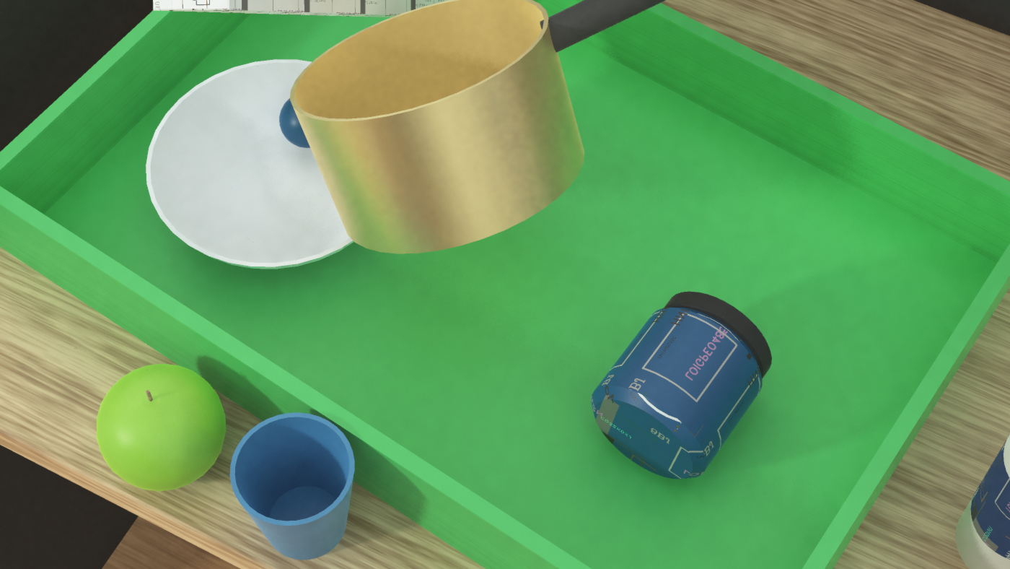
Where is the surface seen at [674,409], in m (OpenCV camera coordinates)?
(0.102, 0.075, 0.969)

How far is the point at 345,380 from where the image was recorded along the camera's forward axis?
42.24 inches

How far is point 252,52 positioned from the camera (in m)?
1.223

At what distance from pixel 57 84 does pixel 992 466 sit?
78.2 centimetres

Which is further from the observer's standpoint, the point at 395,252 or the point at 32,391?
the point at 32,391

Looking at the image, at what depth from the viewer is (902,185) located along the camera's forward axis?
44.28 inches

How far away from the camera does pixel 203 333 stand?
3.310 ft

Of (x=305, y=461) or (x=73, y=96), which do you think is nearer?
(x=305, y=461)

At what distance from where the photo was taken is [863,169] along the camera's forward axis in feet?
3.732

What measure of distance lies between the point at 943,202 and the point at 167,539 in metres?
1.010

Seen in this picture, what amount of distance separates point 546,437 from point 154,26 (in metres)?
0.406

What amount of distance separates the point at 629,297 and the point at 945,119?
0.945 ft

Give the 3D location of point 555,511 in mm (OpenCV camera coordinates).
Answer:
(32, 144, 1023)

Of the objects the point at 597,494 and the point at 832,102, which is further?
the point at 832,102

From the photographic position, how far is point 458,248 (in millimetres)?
1129

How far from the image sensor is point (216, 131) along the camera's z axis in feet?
3.812

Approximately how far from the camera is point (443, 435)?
105.2 cm
